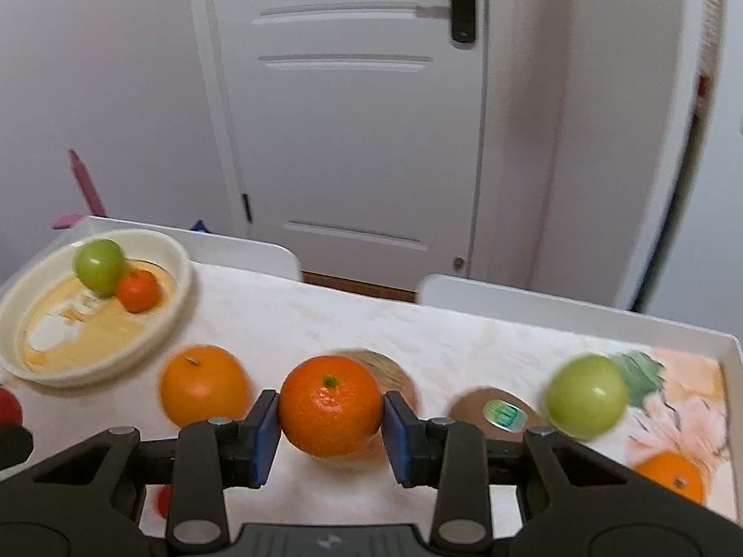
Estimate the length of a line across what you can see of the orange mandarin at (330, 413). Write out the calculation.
Actual size ≈ 3.1 cm
Opposite edges: (330, 355), (330, 458)
Apparent size = 458 - 355 = 103 px
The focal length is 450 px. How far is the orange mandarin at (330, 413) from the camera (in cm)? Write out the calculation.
Depth = focal length × actual size / apparent size = 450 × 3.1 / 103 = 13.5 cm
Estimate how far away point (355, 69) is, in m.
1.093
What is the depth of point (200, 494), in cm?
6.8
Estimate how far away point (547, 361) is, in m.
0.307
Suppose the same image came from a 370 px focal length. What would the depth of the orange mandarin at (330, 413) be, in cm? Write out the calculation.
Depth = focal length × actual size / apparent size = 370 × 3.1 / 103 = 11.1 cm
